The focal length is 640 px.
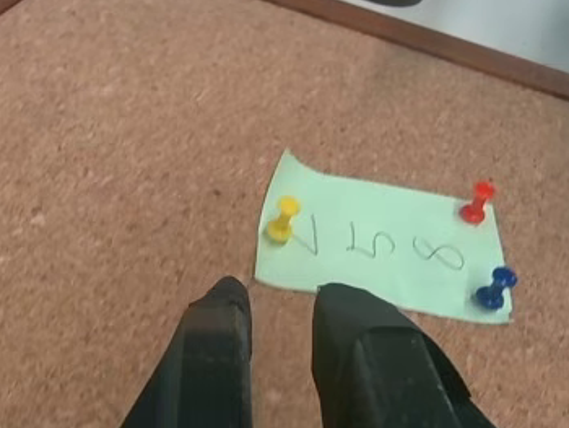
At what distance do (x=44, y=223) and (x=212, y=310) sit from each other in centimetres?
10.6

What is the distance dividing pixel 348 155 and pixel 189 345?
0.152m

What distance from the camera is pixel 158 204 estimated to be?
194 millimetres

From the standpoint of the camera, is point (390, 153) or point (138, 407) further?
point (390, 153)

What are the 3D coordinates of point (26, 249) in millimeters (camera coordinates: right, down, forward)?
(-72, 10, 174)

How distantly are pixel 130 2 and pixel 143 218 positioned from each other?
129 millimetres

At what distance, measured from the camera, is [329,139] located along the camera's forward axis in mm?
231

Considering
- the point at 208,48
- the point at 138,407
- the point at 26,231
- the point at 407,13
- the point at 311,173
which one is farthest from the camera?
the point at 407,13

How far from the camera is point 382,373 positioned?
2.81 inches

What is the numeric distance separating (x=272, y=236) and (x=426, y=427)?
4.95 inches

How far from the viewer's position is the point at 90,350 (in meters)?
0.156

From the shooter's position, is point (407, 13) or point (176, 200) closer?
point (176, 200)

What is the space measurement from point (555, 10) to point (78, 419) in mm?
329

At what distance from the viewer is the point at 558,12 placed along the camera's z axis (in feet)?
1.178

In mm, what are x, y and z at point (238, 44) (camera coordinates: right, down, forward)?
(-19, -69, 264)

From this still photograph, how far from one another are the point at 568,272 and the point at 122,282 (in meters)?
0.136

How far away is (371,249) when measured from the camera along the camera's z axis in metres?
0.196

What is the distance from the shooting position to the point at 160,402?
2.87 inches

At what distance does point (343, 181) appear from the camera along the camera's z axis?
0.215m

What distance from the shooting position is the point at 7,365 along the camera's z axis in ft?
0.488

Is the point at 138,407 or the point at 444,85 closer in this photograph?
the point at 138,407

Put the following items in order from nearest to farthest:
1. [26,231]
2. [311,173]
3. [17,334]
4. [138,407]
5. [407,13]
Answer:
[138,407]
[17,334]
[26,231]
[311,173]
[407,13]

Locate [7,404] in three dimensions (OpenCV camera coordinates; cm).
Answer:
(-6.5, 4.5, 14.2)
